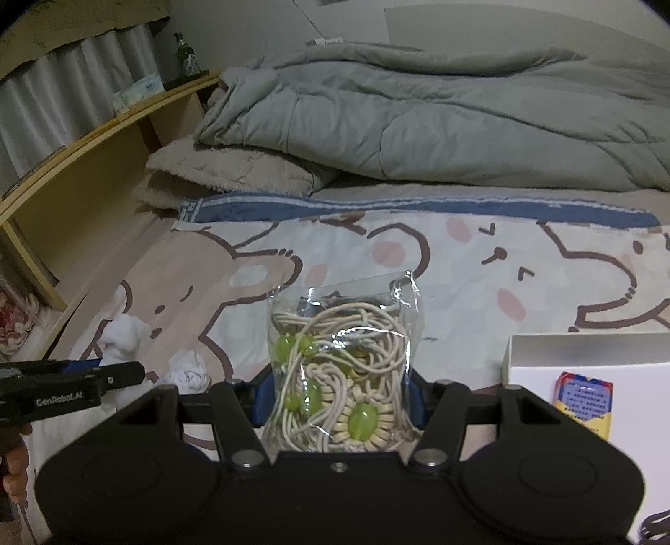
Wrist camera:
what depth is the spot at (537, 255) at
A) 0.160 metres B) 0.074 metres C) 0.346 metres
C

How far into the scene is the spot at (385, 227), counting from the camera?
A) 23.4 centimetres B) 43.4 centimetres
B

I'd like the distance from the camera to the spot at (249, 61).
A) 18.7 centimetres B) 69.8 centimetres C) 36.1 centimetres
B

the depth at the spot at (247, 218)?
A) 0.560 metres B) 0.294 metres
A

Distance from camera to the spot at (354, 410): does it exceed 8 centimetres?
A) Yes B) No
A

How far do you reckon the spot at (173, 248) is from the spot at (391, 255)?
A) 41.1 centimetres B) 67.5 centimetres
A

